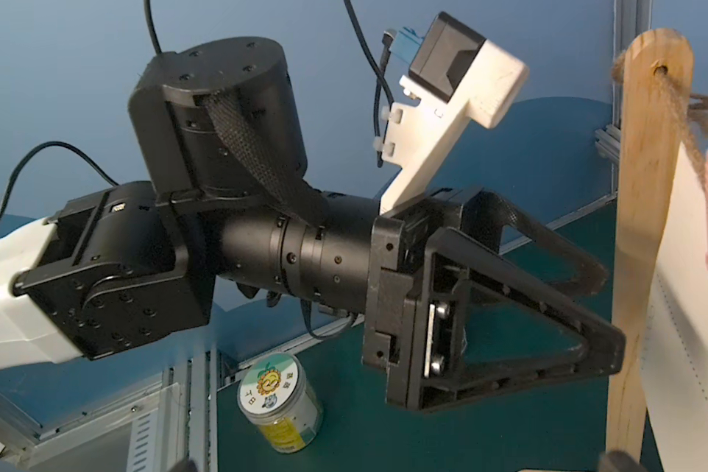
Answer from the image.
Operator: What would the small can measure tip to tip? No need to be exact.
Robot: approx. 4 inches
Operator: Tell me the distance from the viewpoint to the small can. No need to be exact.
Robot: approx. 23 inches
